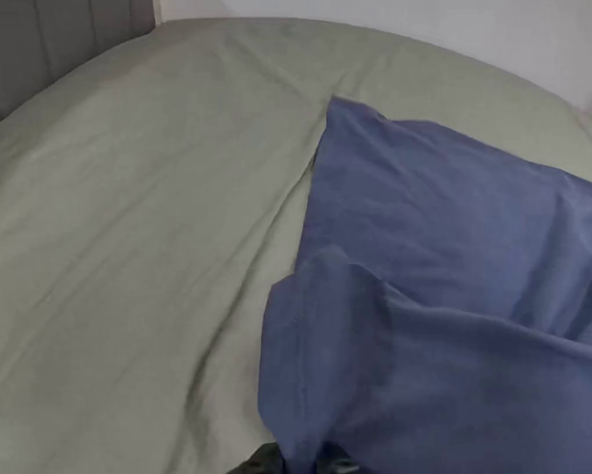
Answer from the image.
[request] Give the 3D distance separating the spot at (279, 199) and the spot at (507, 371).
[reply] Roughly 19.6 centimeters.
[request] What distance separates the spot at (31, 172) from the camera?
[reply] Somewhere near 28.6 centimeters.
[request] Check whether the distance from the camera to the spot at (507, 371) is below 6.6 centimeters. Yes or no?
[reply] No
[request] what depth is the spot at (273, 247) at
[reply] About 22.0 centimeters from the camera.
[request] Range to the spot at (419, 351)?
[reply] 16.6 centimeters from the camera.
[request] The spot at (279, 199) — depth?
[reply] Roughly 25.5 centimeters.
